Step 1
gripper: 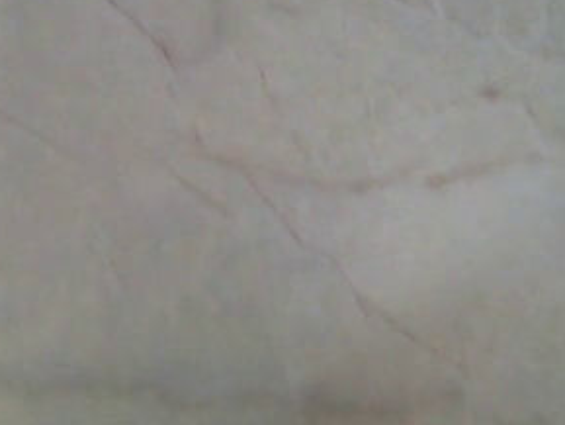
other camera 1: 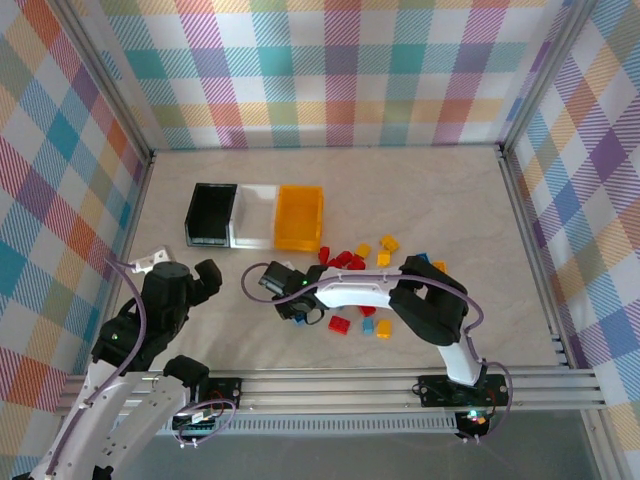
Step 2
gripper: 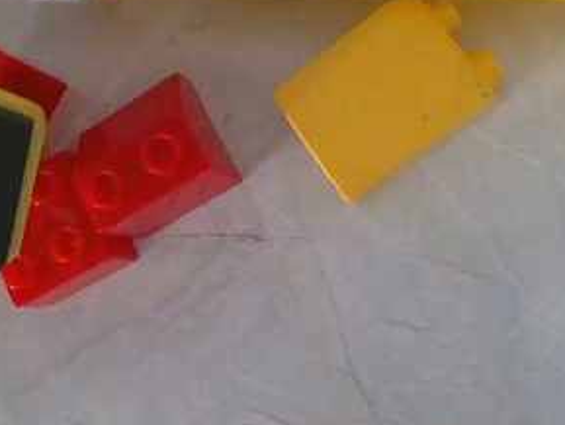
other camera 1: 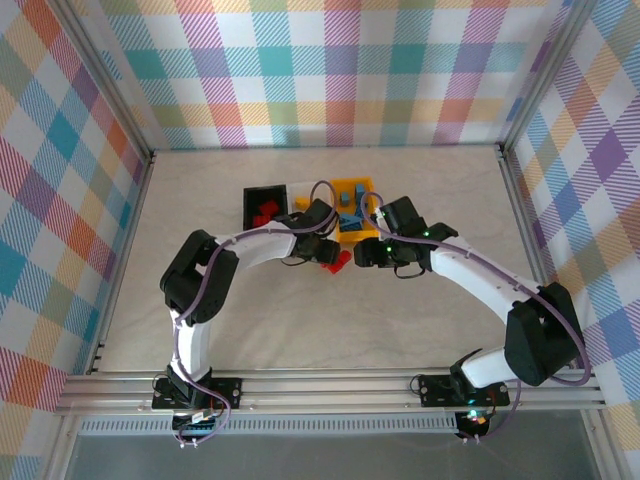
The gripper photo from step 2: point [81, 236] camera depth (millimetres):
188
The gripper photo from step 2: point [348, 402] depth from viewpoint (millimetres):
193
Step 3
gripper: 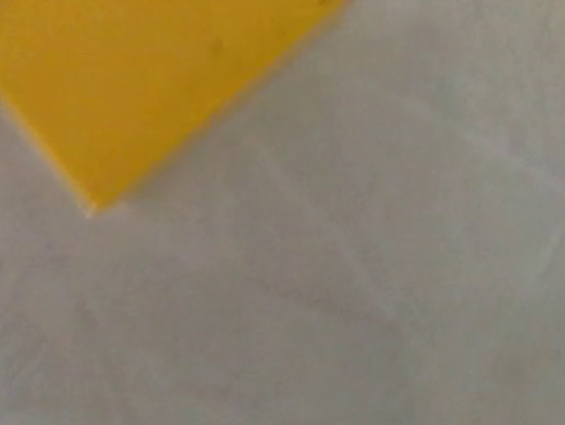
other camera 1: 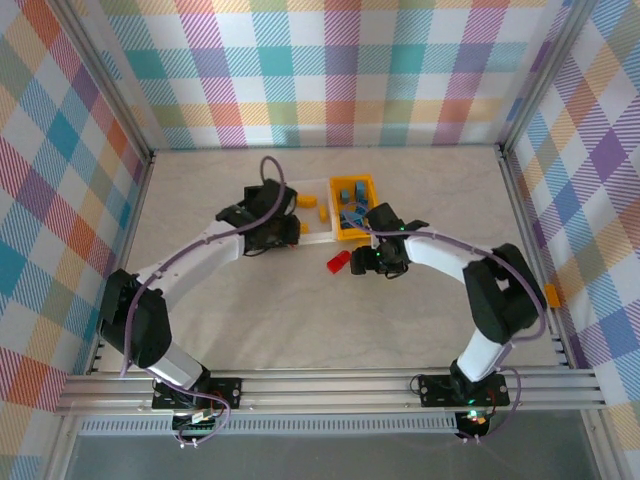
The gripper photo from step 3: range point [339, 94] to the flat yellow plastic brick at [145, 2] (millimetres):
29
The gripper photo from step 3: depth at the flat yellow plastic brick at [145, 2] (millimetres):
90
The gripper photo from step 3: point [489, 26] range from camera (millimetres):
103
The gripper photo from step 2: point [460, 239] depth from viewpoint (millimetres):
191
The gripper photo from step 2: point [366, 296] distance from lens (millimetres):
195
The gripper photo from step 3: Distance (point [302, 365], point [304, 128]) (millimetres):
33
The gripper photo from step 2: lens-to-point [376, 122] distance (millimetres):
182
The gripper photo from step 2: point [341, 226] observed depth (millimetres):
197
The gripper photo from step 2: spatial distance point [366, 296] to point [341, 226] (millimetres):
18
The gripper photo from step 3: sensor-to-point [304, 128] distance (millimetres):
106
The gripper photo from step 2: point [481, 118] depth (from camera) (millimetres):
193
